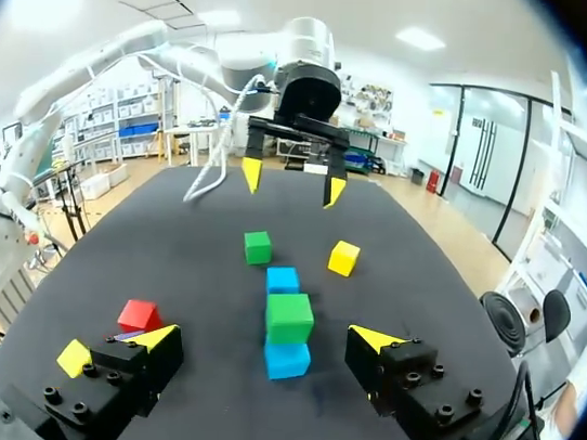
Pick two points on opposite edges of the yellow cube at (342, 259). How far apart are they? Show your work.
Physical size ≈ 4.0 cm
Edge pixels: (337, 272), (349, 244)
Apparent size = √((349 - 337)² + (272 - 244)²) = 30 px
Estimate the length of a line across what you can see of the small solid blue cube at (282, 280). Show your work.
Physical size ≈ 3.2 cm
Edge pixels: (266, 280), (298, 280)
Apparent size = 298 - 266 = 32 px
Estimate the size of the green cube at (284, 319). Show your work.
Physical size ≈ 3.3 cm
Edge pixels: (266, 319), (313, 319)
Apparent size = 313 - 266 = 47 px
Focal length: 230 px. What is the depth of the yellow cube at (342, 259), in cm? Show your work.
Distance = focal length × physical size / apparent size = 230 × 4.0 / 30 = 30.7 cm
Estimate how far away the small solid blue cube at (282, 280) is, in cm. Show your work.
Distance = focal length × physical size / apparent size = 230 × 3.2 / 32 = 23.0 cm
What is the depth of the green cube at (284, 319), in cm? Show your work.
Distance = focal length × physical size / apparent size = 230 × 3.3 / 47 = 16.1 cm
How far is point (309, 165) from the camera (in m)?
2.55
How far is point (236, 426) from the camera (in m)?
0.13
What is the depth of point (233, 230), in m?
0.36
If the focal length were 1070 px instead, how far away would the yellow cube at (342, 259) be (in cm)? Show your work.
Distance = focal length × physical size / apparent size = 1070 × 4.0 / 30 = 142.7 cm
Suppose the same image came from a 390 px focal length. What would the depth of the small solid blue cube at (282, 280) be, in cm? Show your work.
Distance = focal length × physical size / apparent size = 390 × 3.2 / 32 = 39.0 cm
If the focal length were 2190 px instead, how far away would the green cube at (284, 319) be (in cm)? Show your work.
Distance = focal length × physical size / apparent size = 2190 × 3.3 / 47 = 153.8 cm
